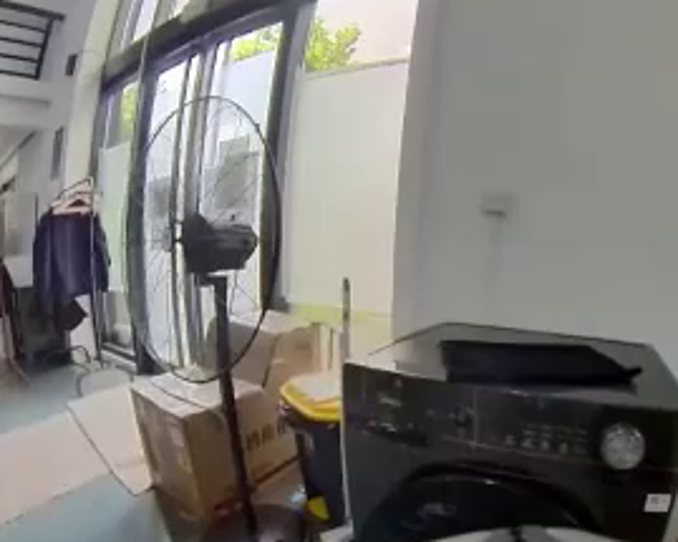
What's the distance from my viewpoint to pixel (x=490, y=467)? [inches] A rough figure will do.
20 in

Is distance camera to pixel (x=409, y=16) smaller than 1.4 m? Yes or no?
no

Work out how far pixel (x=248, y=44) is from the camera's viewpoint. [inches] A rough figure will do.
98 in

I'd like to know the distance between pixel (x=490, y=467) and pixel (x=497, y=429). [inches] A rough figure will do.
3 in

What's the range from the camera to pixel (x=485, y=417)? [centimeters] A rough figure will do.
50 cm

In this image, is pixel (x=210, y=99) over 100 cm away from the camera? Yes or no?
yes

